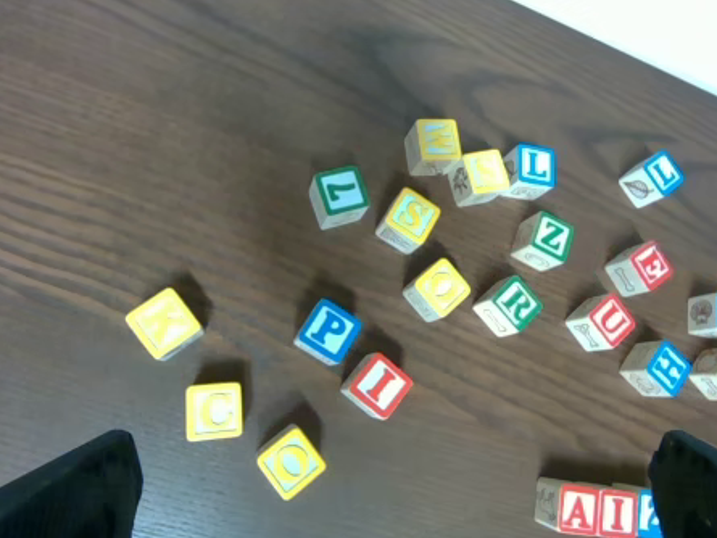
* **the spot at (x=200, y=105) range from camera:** 36.4 centimetres
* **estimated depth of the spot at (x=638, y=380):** 37.5 centimetres
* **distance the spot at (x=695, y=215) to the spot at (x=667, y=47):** 14.8 centimetres
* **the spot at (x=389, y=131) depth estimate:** 39.1 centimetres
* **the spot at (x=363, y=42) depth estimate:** 40.2 centimetres
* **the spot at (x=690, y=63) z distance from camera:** 45.0 centimetres
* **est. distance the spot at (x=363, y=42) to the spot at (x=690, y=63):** 29.7 centimetres
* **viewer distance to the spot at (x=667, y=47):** 44.1 centimetres
